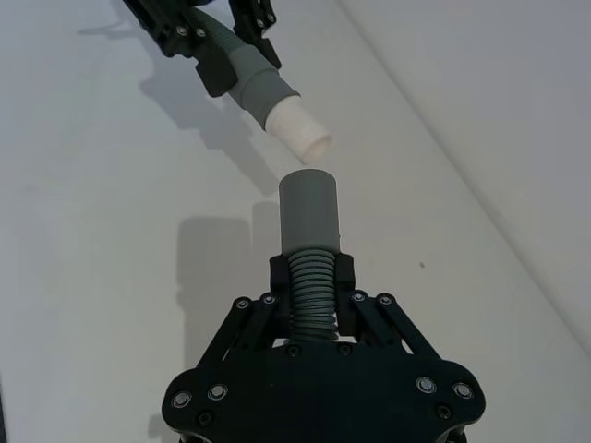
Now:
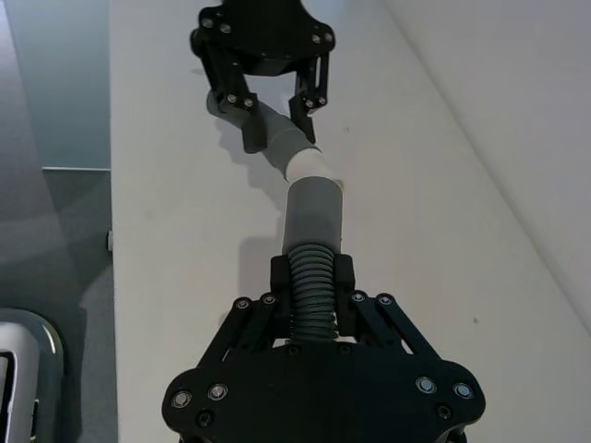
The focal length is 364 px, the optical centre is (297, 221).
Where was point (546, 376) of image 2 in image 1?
[486, 308]
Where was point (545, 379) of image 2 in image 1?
[485, 312]
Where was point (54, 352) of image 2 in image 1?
out of view
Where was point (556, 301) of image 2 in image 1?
[489, 236]
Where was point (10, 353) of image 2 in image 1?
out of view
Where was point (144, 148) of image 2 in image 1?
[15, 103]
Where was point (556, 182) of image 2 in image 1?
[481, 119]
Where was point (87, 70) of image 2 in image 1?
out of view
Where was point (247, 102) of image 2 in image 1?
moved
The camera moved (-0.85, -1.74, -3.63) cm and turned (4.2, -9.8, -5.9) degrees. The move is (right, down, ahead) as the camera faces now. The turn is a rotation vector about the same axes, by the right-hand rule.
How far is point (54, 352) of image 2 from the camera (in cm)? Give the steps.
Same point in image 1: out of view, so can't triangulate
Depth ≈ 120.0 cm
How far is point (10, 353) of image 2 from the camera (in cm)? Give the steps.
Same point in image 1: out of view, so can't triangulate
Depth ≈ 91.9 cm
